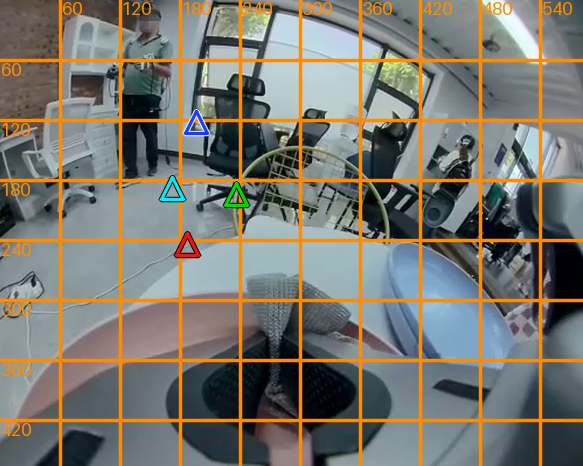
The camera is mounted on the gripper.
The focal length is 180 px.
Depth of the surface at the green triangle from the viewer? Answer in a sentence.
Measured from the camera, the surface at the green triangle is 1.7 feet away.
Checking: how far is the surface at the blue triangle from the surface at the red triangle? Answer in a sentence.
The distance separating the surface at the blue triangle and the surface at the red triangle is roughly 7.9 feet.
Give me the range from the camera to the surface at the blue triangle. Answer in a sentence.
The z-distance from the camera to the surface at the blue triangle is 7.6 feet.
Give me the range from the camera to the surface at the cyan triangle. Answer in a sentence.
The estimated depth of the surface at the cyan triangle from the camera is 5.0 feet.
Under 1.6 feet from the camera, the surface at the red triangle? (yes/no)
no
